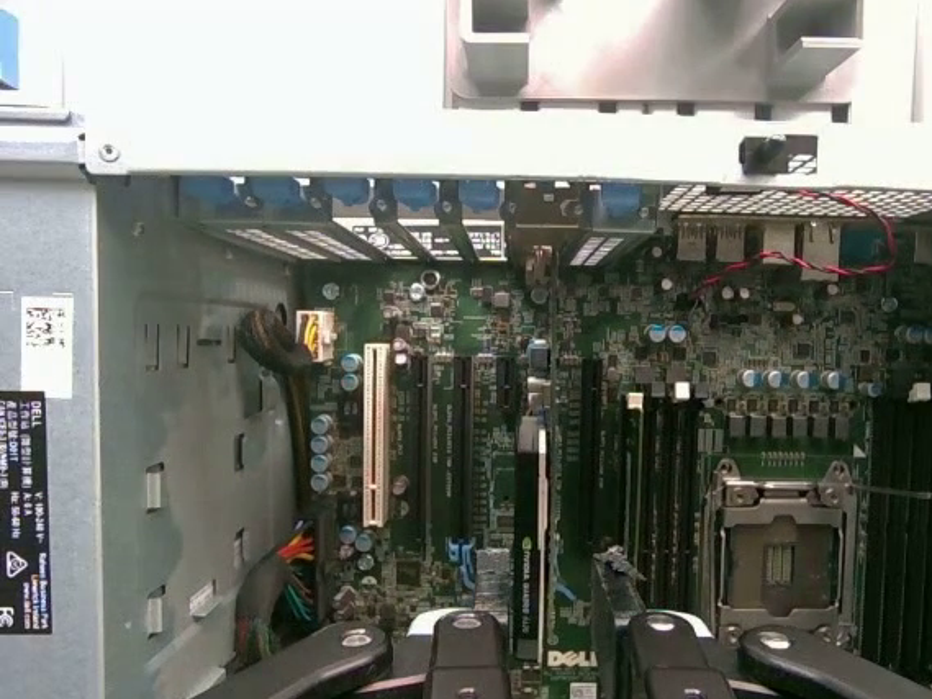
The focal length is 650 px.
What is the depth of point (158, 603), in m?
0.193
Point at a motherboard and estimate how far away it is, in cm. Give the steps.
Location: (664, 411)
Endpoints: (315, 494), (898, 473)
Size in the image = √((898 − 315)² + (494 − 473)²) = 583 px
Real size ≈ 28.5 cm
Distance from the camera = focal length × real size / size in the image = 650 × 28.5 / 583 = 31.8 cm
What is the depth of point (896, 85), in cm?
32.8
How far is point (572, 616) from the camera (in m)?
0.318
